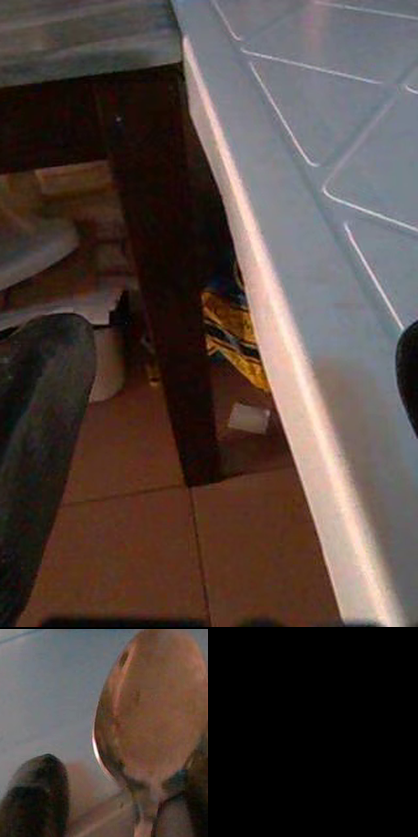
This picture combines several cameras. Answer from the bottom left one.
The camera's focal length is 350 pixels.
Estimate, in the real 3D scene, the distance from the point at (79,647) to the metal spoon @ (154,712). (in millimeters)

76 mm.

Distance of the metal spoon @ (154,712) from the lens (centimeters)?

11.9 cm.

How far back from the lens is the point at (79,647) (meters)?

0.179 m.

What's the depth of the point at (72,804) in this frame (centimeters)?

10.5 cm.

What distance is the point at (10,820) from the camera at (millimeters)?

66 mm.

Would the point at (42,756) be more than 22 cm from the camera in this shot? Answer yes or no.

No.

